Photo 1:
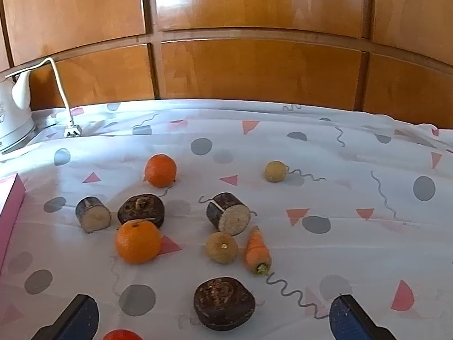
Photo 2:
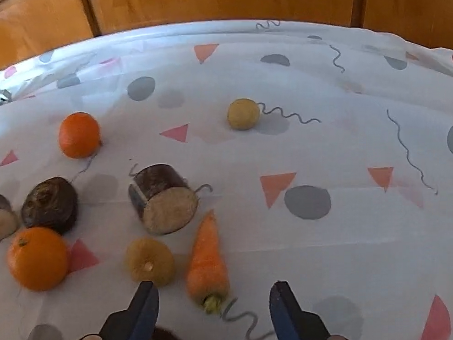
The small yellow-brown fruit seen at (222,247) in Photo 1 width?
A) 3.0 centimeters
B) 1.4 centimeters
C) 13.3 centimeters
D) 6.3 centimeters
A

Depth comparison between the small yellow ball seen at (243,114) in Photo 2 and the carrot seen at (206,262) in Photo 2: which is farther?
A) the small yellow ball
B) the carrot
A

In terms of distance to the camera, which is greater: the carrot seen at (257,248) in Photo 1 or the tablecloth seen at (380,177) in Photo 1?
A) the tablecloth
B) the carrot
A

